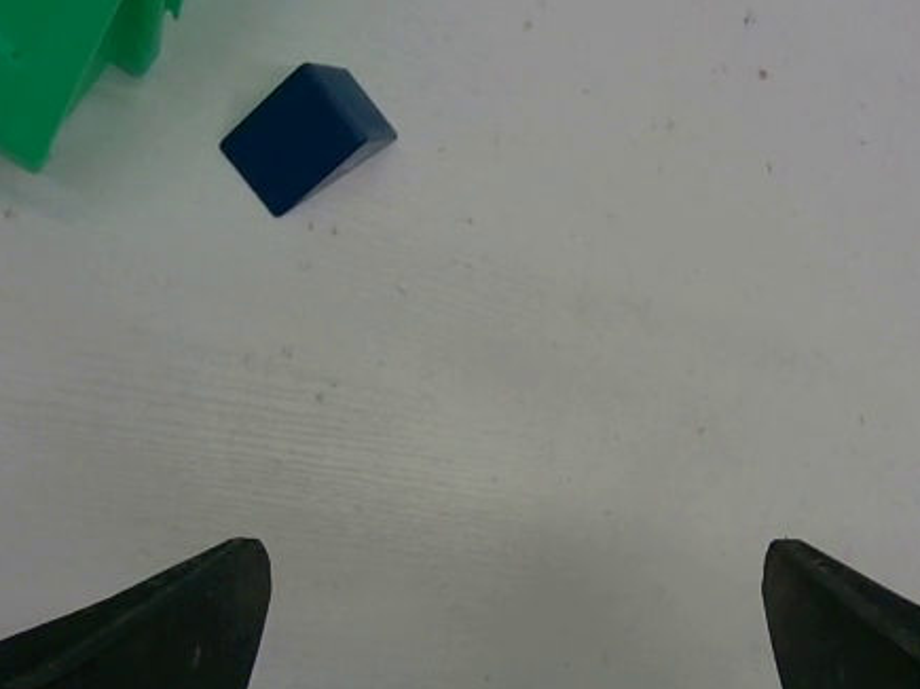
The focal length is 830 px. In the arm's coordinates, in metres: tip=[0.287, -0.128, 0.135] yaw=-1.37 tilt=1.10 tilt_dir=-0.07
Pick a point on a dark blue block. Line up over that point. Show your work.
Dark blue block: at (316, 127)
Where the gripper would land: (323, 608)
Offset right in the picture ≈ -0.018 m
Offset up in the picture ≈ 0.149 m
Picture right, in the arm's axes = (cos(yaw), sin(yaw)) = (cos(-1.37), sin(-1.37)) = (0.199, -0.980)
Picture up, in the arm's axes = (-sin(yaw), cos(yaw)) = (0.980, 0.199)
Move = offset right · picture right + offset up · picture up = -0.018 · (0.199, -0.980) + 0.149 · (0.980, 0.199) = (0.142, 0.047) m
Target = tip + move = (0.287, -0.128) + (0.142, 0.047) = (0.429, -0.081) m
Length of the move = √(0.142² + 0.047²) = 0.150 m
Lined up before moving (within 0.02 m)? 0.150 ≥ 0.02, so no
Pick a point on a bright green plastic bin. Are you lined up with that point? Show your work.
Bright green plastic bin: at (1, 32)
Where the gripper would land: (323, 608)
Offset right in the picture ≈ -0.098 m
Offset up in the picture ≈ 0.134 m
Picture right, in the arm's axes = (cos(yaw), sin(yaw)) = (cos(-1.37), sin(-1.37)) = (0.199, -0.980)
Picture up, in the arm's axes = (-sin(yaw), cos(yaw)) = (0.980, 0.199)
Move = offset right · picture right + offset up · picture up = -0.098 · (0.199, -0.980) + 0.134 · (0.980, 0.199) = (0.112, 0.123) m
Target = tip + move = (0.287, -0.128) + (0.112, 0.123) = (0.399, -0.005) m
Length of the move = √(0.112² + 0.123²) = 0.166 m
Lined up (within 0.02 m)? 0.166 ≥ 0.02, so no
